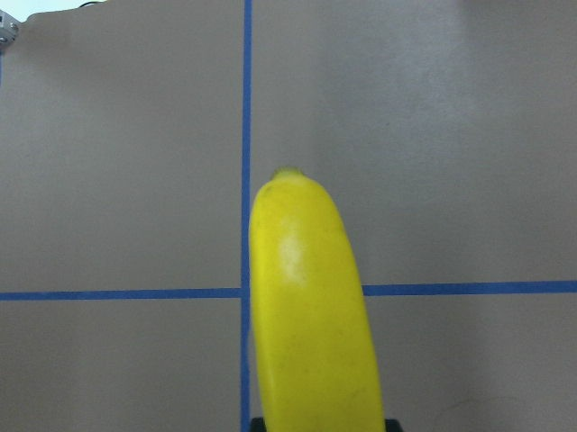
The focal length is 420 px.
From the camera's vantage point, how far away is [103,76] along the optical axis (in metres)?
0.54

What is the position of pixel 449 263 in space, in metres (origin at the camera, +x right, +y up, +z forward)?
(0.146, -0.044, 0.380)

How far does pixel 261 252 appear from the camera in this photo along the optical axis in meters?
0.14

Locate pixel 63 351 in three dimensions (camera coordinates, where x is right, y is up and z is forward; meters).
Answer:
(-0.262, -0.160, 0.483)

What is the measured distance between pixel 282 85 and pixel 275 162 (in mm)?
89

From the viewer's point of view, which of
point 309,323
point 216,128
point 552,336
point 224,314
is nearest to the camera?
point 309,323

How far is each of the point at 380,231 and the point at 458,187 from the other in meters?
0.08

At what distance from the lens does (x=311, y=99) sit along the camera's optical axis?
451 mm

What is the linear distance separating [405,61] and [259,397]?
0.37m

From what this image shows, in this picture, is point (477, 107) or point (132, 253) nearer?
point (477, 107)

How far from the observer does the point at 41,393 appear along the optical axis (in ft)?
1.58

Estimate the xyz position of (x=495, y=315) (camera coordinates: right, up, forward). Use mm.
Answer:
(179, -88, 361)

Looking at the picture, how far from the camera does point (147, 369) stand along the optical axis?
447 millimetres

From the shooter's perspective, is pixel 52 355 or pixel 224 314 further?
pixel 52 355

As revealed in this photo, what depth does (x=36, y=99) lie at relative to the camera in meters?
0.57

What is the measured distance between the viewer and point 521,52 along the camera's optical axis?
0.40 m

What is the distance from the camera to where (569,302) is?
347mm

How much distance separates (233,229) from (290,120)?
13.5 centimetres

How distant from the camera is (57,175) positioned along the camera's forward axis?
21.09 inches

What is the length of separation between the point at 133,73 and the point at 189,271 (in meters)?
0.27

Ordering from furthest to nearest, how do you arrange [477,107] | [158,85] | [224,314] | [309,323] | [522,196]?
[158,85], [224,314], [477,107], [522,196], [309,323]

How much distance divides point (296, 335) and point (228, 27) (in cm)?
46.7

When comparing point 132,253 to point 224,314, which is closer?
point 224,314
